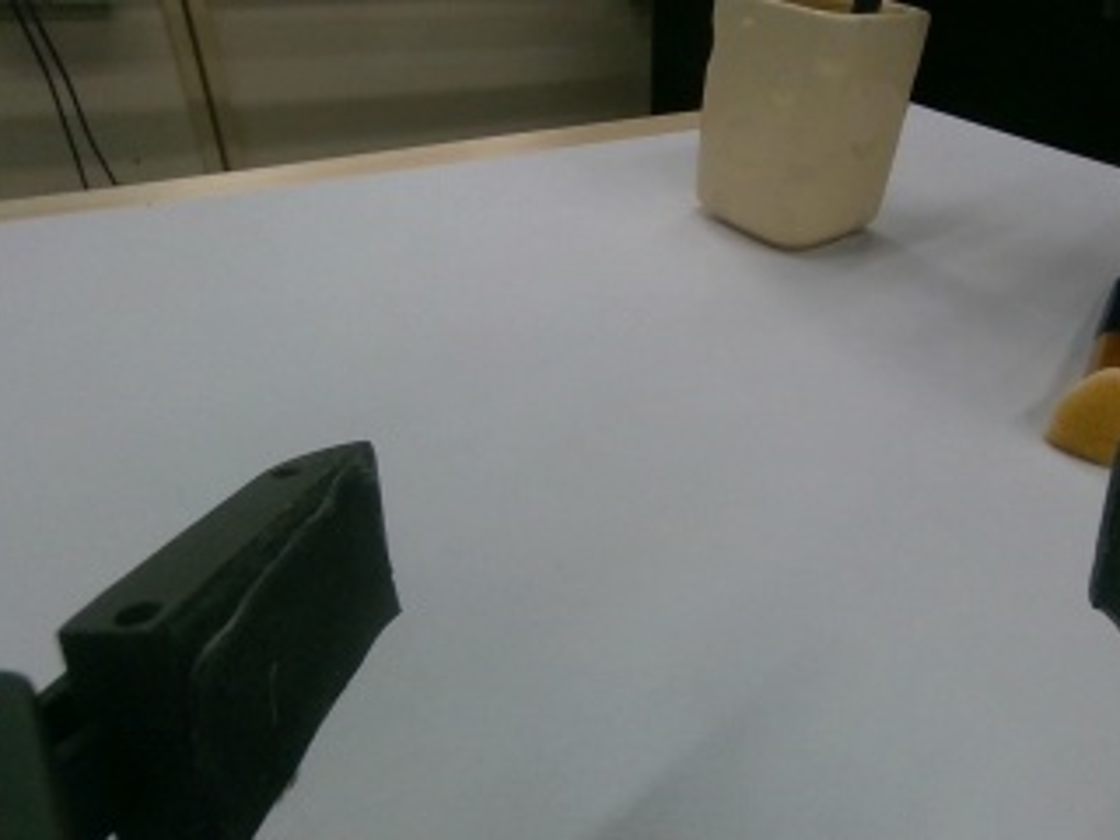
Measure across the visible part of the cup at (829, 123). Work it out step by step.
Real size ≈ 9.8 cm
Opposite edges: (701, 111), (899, 131)
Apparent size = √((899 − 701)² + (131 − 111)²) = 199 px
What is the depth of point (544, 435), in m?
0.245
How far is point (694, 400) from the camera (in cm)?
26.9
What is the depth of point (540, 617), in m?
0.187
